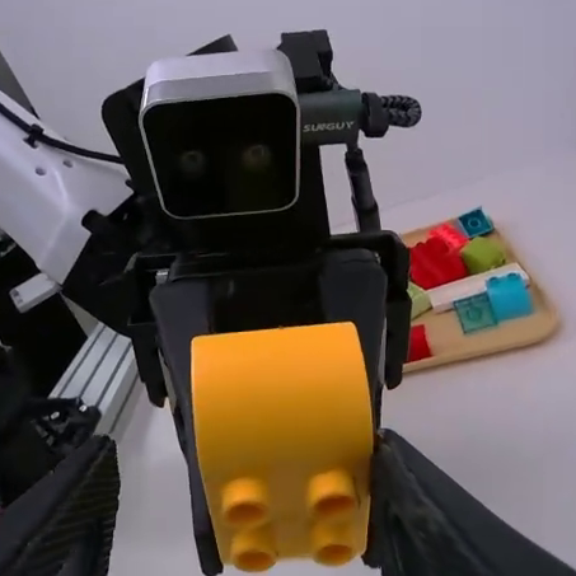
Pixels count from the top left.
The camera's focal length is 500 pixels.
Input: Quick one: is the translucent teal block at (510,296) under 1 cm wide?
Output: No
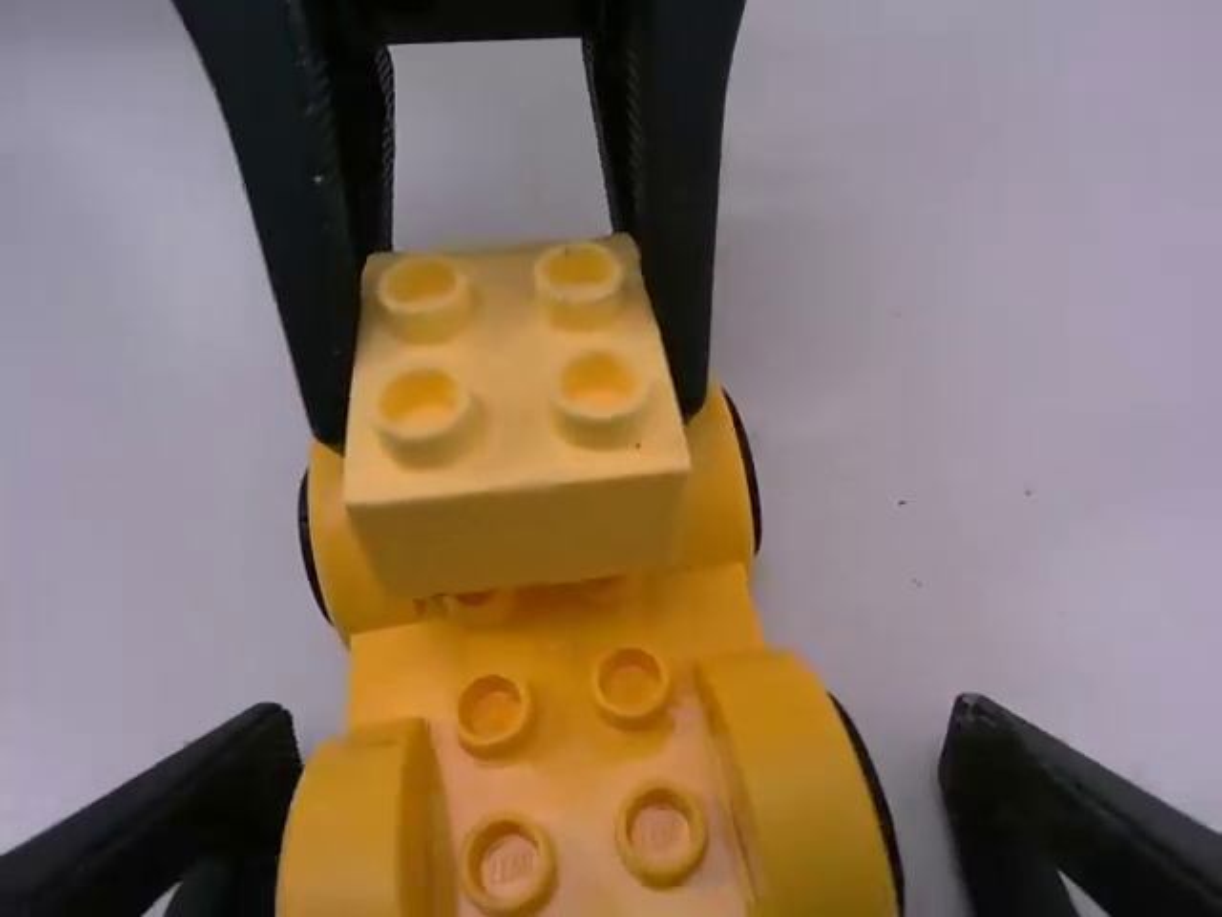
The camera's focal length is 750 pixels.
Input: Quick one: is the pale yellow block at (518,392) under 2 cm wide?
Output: No
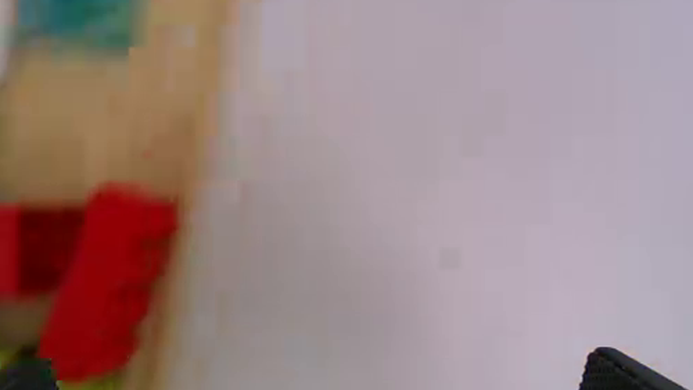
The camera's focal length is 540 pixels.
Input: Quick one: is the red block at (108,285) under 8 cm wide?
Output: Yes
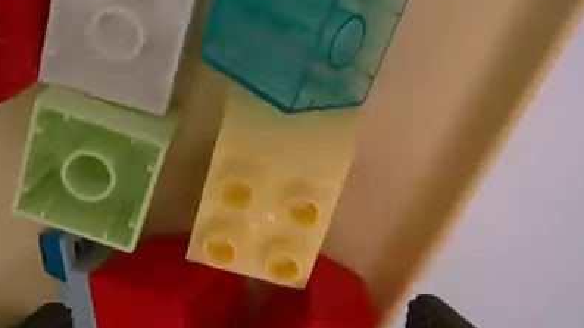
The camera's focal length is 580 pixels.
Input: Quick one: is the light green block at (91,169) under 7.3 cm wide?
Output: Yes
